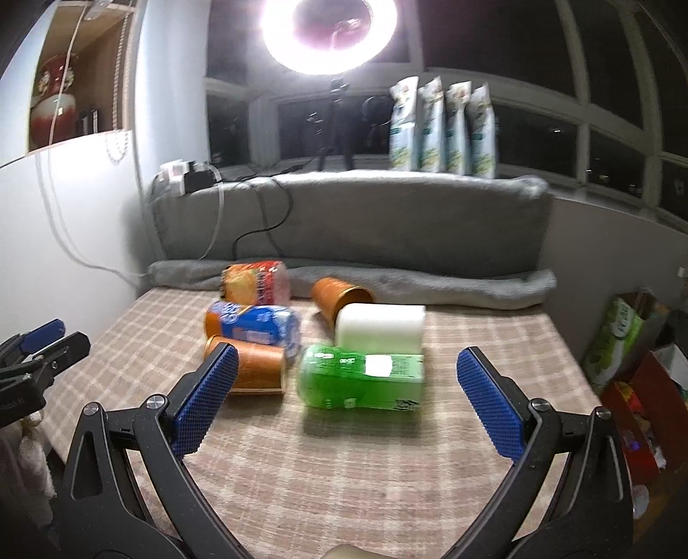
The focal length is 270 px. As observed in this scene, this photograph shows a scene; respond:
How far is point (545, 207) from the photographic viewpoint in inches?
13.76

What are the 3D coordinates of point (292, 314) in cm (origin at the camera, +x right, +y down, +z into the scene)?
(-6.5, 5.1, 31.8)

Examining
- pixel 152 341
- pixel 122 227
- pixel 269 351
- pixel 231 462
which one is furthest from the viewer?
pixel 122 227

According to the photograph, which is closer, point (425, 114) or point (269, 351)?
point (269, 351)

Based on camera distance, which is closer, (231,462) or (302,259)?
(231,462)

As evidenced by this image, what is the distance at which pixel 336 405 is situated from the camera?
0.230 metres

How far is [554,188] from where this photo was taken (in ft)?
3.084

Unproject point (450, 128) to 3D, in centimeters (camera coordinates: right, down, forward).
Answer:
(23.0, -31.3, 48.7)

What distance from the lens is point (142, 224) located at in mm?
519

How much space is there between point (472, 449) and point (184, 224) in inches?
24.77

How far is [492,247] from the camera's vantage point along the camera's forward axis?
40.4 cm

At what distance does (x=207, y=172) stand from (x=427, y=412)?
0.565 meters

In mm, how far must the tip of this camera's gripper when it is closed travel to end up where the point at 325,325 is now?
263

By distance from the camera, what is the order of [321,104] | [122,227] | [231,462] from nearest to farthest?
[231,462] < [122,227] < [321,104]

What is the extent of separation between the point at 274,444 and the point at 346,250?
0.328 metres

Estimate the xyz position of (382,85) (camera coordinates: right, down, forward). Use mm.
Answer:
(158, -787, 914)

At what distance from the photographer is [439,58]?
816 millimetres

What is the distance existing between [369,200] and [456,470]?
383 millimetres

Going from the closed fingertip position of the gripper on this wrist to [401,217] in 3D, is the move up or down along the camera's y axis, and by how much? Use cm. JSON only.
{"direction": "up", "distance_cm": 12.5}

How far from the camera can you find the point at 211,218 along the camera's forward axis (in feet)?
1.582

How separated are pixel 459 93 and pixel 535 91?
82.5 cm

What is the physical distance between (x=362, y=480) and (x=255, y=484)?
9.4 centimetres

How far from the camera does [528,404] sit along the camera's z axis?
63 millimetres

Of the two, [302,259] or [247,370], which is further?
[302,259]

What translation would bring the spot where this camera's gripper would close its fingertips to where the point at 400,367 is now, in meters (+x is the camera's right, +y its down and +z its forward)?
(0.050, 0.051, 0.100)

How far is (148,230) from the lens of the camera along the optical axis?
1.732 feet

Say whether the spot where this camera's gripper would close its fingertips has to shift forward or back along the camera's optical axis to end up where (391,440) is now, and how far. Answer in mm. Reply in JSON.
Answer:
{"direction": "forward", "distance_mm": 81}
